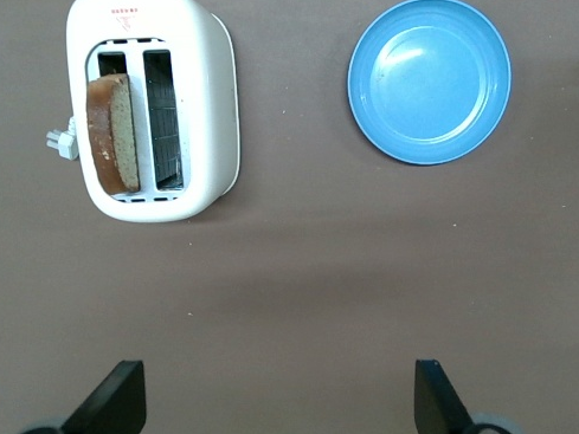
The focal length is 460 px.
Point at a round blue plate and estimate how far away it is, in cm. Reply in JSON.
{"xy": [429, 67], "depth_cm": 56.6}
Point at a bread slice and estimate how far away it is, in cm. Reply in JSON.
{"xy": [108, 97], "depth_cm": 37.4}
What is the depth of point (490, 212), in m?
0.610
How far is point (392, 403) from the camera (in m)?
0.663
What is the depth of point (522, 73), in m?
0.577
